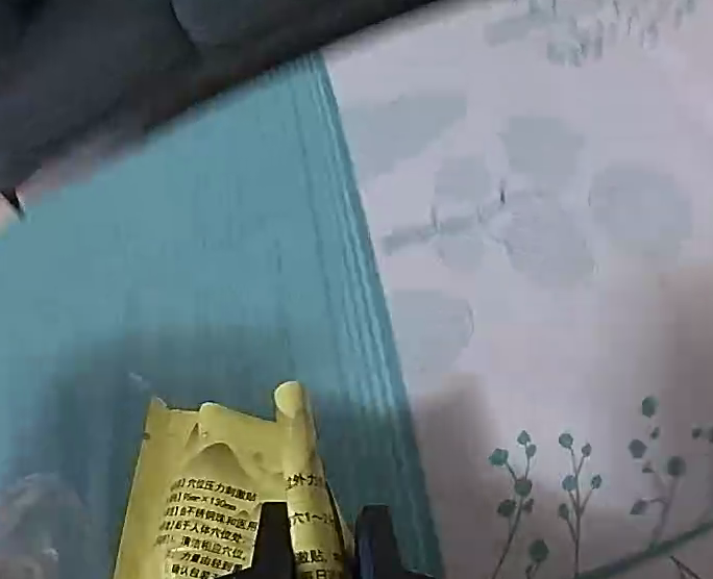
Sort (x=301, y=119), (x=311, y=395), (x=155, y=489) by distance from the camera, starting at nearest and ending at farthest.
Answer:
(x=155, y=489), (x=311, y=395), (x=301, y=119)

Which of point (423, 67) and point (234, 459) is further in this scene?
point (423, 67)

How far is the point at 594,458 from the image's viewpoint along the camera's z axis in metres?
0.144

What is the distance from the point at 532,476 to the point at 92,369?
158 mm

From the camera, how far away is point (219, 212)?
0.791 feet

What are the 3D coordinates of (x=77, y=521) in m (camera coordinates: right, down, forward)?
(-0.090, 0.074, 0.184)

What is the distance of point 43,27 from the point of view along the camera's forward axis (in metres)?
1.347

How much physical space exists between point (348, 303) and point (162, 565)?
0.324ft

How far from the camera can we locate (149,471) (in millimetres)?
142

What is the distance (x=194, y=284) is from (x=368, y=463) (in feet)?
0.322

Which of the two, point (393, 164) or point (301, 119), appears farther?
point (301, 119)

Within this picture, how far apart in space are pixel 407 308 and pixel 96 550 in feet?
0.399

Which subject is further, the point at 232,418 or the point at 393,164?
the point at 393,164

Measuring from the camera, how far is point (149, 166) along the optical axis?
0.916ft

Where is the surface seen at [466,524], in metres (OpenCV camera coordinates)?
(0.027, 0.056, 0.146)

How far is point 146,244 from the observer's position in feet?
0.812

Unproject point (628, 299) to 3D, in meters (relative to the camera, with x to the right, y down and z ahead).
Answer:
(0.074, 0.001, 0.165)

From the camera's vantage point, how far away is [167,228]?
0.248m

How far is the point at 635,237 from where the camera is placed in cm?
17.5

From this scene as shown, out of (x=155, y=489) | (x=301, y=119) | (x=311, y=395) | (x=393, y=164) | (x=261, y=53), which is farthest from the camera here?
(x=261, y=53)

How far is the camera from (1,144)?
4.152 feet

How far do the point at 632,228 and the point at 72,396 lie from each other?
197 millimetres

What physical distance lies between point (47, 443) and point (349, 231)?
0.432 feet
